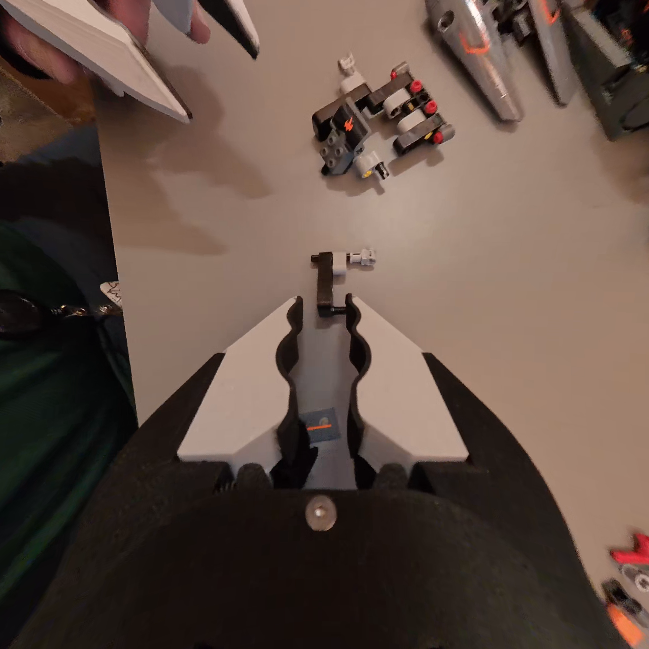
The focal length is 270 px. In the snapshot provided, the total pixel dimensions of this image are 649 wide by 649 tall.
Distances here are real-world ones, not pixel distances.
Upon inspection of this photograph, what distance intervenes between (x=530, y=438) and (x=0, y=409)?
0.291 meters

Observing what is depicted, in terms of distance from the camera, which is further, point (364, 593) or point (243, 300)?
point (243, 300)

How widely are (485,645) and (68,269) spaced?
32.5cm

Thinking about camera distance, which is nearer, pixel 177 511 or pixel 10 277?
pixel 177 511

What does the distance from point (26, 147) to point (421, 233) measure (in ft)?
5.450

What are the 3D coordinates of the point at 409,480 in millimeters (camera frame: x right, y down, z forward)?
(20, 37, 65)

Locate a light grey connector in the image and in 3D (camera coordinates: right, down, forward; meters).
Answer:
(339,263), at (0.009, -0.036, 0.163)

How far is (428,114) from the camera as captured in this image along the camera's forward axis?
158mm

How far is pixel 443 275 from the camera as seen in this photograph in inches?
6.43

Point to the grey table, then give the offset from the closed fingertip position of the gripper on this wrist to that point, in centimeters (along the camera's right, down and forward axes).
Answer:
[456,316], offset (7.7, 1.0, 0.8)

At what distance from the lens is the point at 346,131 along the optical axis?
0.490 feet

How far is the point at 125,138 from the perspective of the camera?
7.59 inches

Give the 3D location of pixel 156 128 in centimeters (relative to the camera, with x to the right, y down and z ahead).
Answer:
(-11.8, -13.8, 19.1)

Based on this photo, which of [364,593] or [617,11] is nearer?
[364,593]

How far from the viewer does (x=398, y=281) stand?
16.6 cm

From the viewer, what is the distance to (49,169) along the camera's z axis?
0.279 meters

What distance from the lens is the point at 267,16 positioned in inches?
7.50

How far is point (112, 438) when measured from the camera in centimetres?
19.9

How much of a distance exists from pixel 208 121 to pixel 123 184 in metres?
0.074
